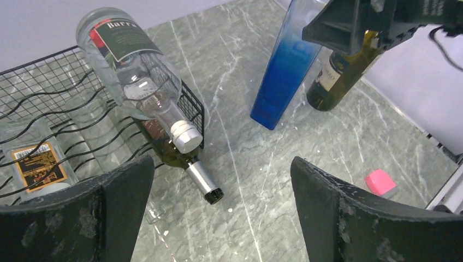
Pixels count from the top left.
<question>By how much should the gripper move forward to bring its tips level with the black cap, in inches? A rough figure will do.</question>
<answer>about 3 inches</answer>
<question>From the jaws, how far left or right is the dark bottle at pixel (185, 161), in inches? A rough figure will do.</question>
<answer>3 inches to the left</answer>
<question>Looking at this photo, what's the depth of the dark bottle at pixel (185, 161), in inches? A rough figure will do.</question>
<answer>about 15 inches</answer>
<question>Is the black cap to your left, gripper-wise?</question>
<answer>yes</answer>
